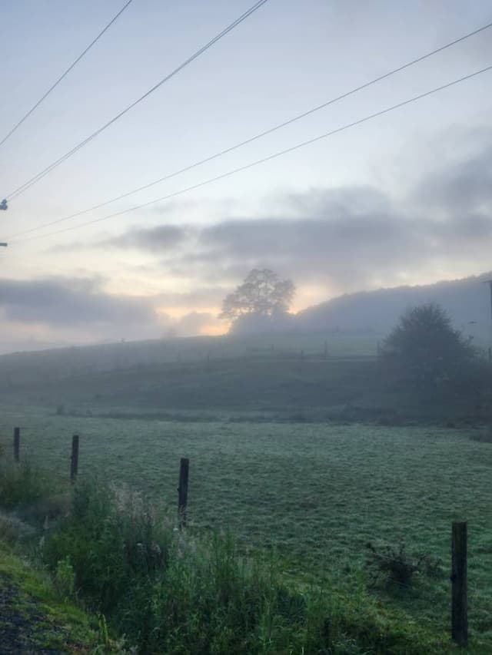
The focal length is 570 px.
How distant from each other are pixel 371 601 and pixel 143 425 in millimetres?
34039

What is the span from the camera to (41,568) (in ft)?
33.5

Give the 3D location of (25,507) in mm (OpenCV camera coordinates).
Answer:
(-5653, 4637, 14664)

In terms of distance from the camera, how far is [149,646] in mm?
8102

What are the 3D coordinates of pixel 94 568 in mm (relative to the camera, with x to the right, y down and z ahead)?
(-2736, 4350, 10297)

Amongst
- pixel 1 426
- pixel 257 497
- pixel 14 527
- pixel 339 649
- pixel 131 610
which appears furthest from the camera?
pixel 1 426

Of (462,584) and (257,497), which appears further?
(257,497)

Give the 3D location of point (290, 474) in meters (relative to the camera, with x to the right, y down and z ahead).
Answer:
(1.72, 5.73, 22.17)

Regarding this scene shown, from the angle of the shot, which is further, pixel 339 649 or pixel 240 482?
pixel 240 482

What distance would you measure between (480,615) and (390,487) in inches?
424

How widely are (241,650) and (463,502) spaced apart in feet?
41.0

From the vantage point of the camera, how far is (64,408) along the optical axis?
57.2 m

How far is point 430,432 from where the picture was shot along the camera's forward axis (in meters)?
38.9

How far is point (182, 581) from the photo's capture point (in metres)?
8.72

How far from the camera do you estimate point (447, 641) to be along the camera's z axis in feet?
26.8

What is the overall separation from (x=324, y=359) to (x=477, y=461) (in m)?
47.0

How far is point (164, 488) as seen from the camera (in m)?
19.0

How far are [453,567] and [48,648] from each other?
215 inches

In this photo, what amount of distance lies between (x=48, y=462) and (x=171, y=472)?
5.35m

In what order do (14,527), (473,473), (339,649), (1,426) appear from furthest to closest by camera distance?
(1,426) > (473,473) > (14,527) > (339,649)

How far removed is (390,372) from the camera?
60.7 metres

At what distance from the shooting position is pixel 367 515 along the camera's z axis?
1620 cm

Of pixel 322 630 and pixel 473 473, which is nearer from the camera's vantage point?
pixel 322 630
